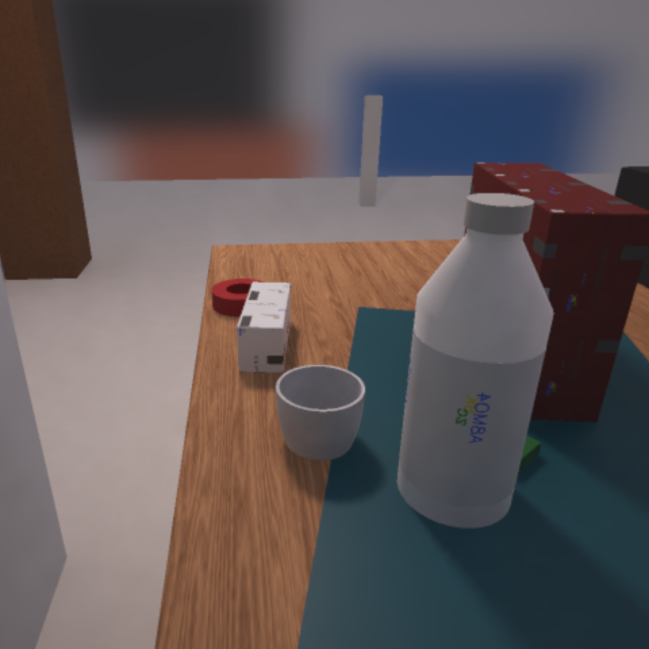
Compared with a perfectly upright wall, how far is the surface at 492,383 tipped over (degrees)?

0

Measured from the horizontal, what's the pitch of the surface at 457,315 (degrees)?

61

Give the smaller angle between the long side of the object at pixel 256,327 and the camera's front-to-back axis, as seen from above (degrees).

1

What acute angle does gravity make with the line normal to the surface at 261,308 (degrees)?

0

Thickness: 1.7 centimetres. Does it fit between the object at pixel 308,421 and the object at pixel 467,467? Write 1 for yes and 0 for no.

1

